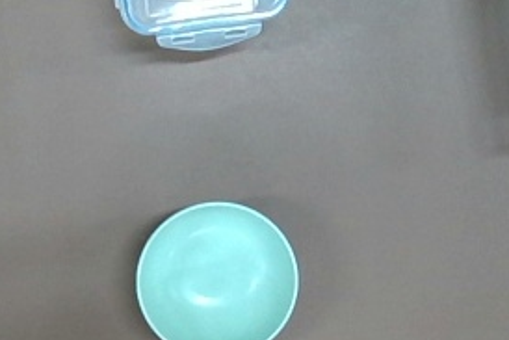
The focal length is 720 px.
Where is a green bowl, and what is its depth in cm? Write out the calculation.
Location: (220, 277)
Opposite edges: (136, 281), (298, 281)
Size in the image = 298 − 136 = 162 px
Actual size ≈ 14.0 cm
Depth = focal length × actual size / size in the image = 720 × 14.0 / 162 = 62.2 cm
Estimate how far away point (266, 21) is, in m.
0.620
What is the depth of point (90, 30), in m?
0.623
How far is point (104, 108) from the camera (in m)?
0.631
